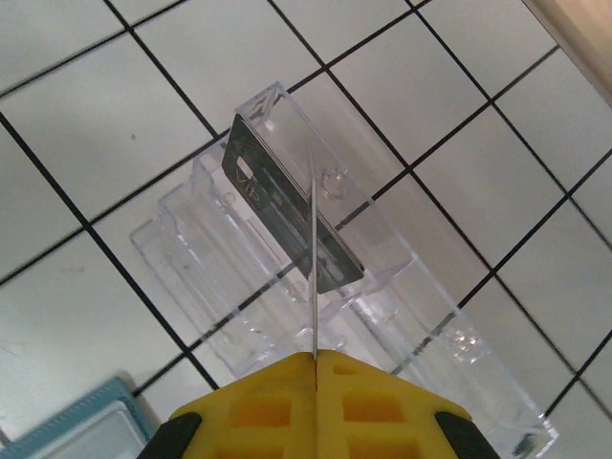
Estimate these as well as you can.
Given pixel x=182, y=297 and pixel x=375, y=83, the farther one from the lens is pixel x=375, y=83.
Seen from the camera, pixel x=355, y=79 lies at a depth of 28.7cm.
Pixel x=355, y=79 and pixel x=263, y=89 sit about 7.2cm from each other.
